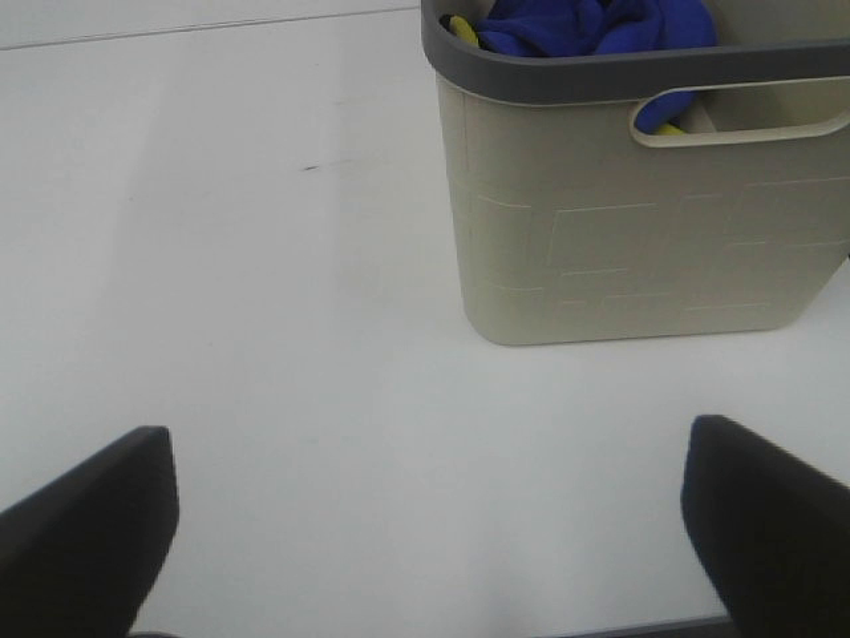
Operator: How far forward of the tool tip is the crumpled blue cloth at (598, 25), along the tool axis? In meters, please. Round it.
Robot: around 0.41 meters
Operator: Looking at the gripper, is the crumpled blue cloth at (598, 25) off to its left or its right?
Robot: right
